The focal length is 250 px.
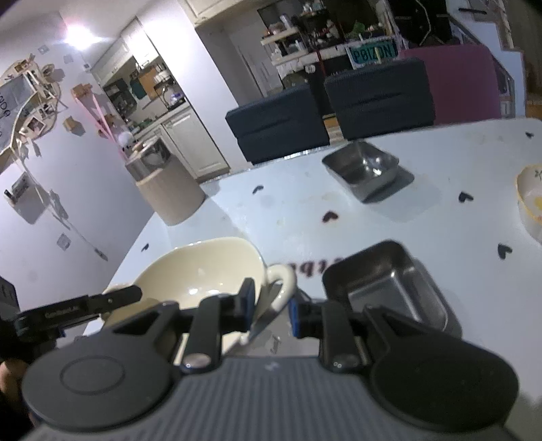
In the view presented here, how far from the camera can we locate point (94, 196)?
955 millimetres

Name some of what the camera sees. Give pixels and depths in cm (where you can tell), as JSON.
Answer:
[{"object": "square steel dish", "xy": [386, 288], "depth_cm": 30.8}, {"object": "small flowered bowl", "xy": [530, 200]}]

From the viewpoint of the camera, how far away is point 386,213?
404mm

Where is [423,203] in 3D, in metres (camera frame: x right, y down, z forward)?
(0.259, -0.049, 0.375)

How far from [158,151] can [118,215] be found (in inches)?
25.62

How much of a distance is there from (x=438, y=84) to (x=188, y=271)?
1.942 m

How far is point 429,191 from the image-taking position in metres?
0.387

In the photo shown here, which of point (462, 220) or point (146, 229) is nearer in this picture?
point (462, 220)

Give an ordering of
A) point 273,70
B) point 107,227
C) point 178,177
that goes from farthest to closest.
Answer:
point 273,70
point 107,227
point 178,177

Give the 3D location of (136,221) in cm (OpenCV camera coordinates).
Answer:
(-69.1, -5.8, 116.8)

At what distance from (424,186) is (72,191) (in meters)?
1.237

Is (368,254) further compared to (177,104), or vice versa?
(177,104)

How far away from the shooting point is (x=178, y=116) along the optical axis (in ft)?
7.641

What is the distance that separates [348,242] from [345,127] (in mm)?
672

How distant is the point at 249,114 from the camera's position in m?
0.979

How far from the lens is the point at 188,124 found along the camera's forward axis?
237.1cm

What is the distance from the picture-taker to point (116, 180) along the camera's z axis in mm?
1079

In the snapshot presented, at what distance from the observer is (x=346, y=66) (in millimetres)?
1643
